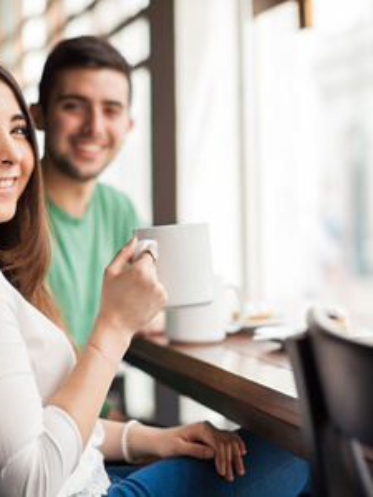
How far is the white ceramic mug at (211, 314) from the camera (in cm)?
133.8
